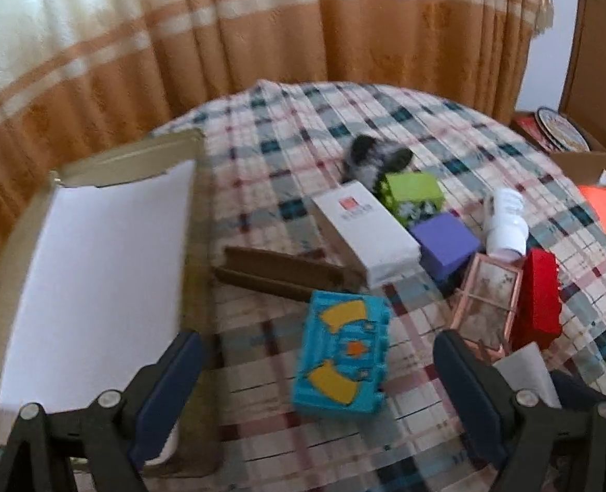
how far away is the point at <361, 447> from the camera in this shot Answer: Approximately 0.137 m
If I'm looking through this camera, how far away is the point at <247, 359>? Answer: Approximately 0.181 m
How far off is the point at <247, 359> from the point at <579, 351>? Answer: Approximately 0.212 m
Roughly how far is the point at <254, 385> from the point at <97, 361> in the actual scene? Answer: Approximately 0.109 m
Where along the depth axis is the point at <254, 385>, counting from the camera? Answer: Approximately 0.169 m
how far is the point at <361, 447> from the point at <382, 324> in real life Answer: Approximately 0.067 m
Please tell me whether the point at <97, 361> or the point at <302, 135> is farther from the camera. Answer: The point at <302, 135>
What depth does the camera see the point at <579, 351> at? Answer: Approximately 0.134 m
